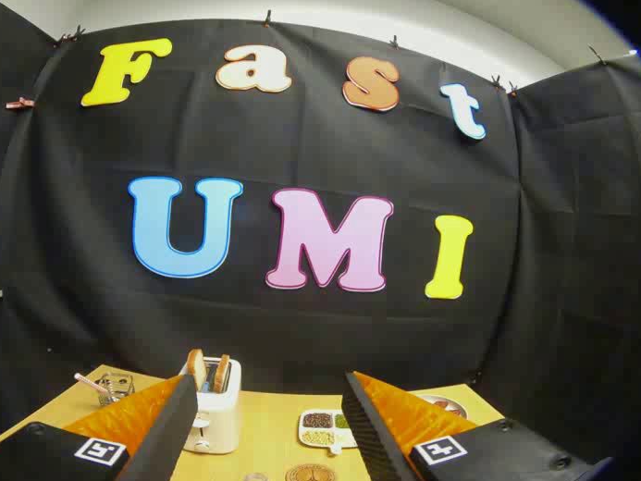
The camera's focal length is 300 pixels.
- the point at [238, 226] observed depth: 77 cm.
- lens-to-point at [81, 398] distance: 45 cm.
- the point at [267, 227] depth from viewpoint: 79 cm.
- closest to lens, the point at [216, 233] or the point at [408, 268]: The point at [216, 233].
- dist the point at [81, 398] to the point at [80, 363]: 23 cm.
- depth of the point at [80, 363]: 62 cm.
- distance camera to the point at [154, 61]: 70 cm.
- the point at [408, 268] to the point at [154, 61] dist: 111 cm.
